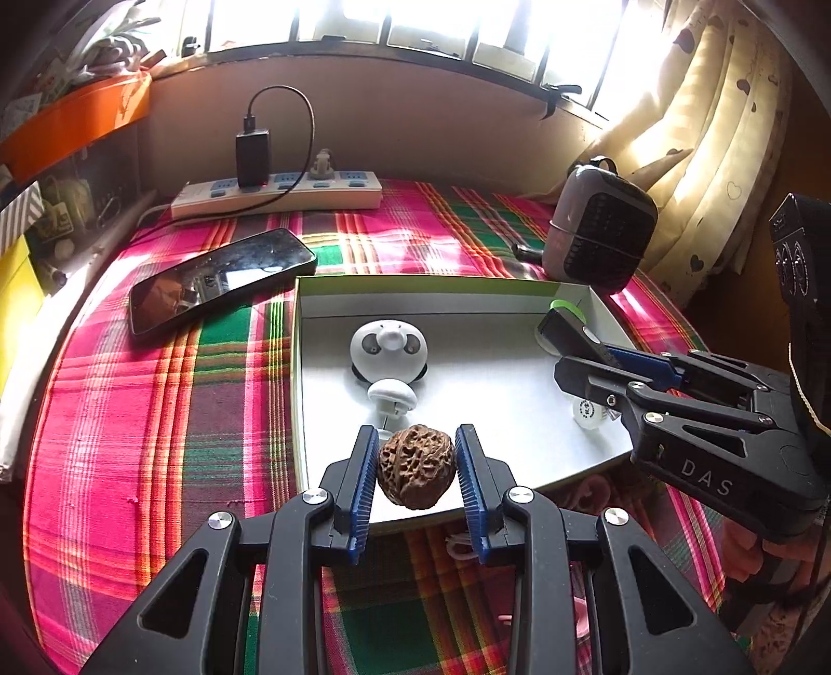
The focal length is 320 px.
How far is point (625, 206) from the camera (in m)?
0.23
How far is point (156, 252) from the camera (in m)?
0.23
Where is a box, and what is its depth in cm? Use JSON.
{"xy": [488, 378], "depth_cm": 20.5}
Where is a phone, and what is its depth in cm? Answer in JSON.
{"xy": [266, 261], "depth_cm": 22.9}
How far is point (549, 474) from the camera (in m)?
0.17
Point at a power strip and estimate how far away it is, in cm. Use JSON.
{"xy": [350, 188], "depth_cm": 32.2}
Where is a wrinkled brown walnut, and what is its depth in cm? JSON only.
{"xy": [416, 462], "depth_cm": 10.1}
